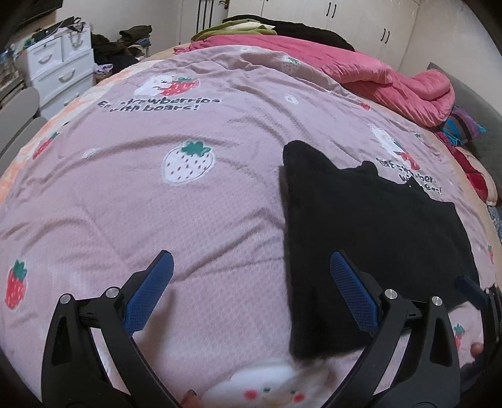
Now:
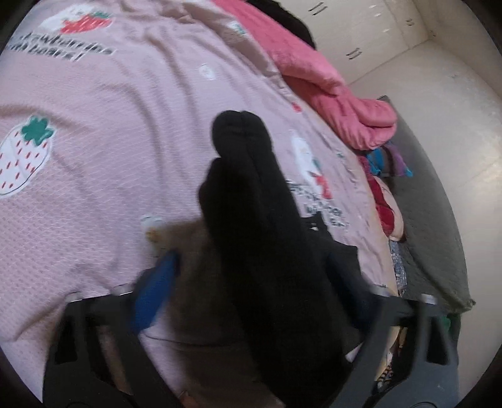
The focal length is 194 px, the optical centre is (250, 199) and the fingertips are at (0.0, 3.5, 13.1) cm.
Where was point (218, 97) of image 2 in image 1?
[308, 113]
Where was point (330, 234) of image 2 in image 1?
[427, 194]
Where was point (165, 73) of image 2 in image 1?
[266, 105]
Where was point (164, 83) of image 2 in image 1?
[270, 111]
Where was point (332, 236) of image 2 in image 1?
[429, 195]
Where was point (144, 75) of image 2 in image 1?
[254, 110]
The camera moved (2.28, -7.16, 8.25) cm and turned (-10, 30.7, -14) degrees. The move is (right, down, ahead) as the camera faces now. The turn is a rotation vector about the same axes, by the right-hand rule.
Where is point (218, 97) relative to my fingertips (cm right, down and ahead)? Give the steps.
Match in image 1: (308, 113)
Lens distortion: too large to triangulate
Estimated depth ≈ 25.9 cm
Right of the camera ≈ -4.9 cm
Down from the camera ≈ -15.4 cm
Offset = (right, down, depth) - fingertips = (-4.9, -15.4, 25.9) - (0.0, 3.5, 13.1) = (-4.9, -18.9, 12.8) cm
Between the fingers? no
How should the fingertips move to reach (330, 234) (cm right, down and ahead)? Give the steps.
Match in image 1: (427, 194)
Lens distortion: too large to triangulate
Estimated depth ≈ 32.7 cm
Right of the camera ≈ 14.5 cm
Down from the camera ≈ 6.3 cm
Offset = (right, down, depth) - fingertips = (14.5, 6.3, 32.7) - (0.0, 3.5, 13.1) = (14.5, 2.8, 19.6) cm
Between the fingers? no
